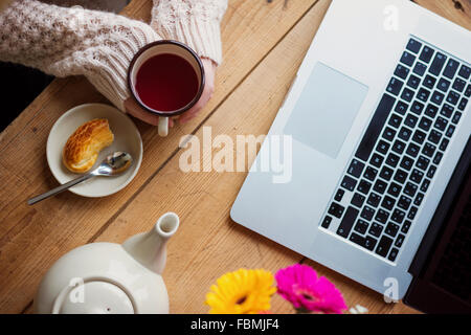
Query: In this image, which is closer: the teapot lid or the metal spoon?
(a) the teapot lid
(b) the metal spoon
Result: (a)
Query: Could you estimate how far the white teapot is from the camera?
(a) 95.4in
(b) 23.2in
(c) 193.6in
(d) 47.0in
Result: (b)
Query: How much distance separates the camera from the white ceramic mug?
(a) 26.5in
(b) 14.8in
Result: (a)
Query: Work out how far the white saucer is from the camera's viewpoint.
(a) 40.5in
(b) 28.5in
Result: (b)
Query: Quick check: how far is the white teapot near <111, 275> from the spot at pixel <389, 60>?
(a) 18.0in
(b) 26.3in
Result: (a)
Query: Could you estimate how far the spot at pixel <389, 60> is from the camera?
(a) 29.4in
(b) 48.8in
Result: (a)
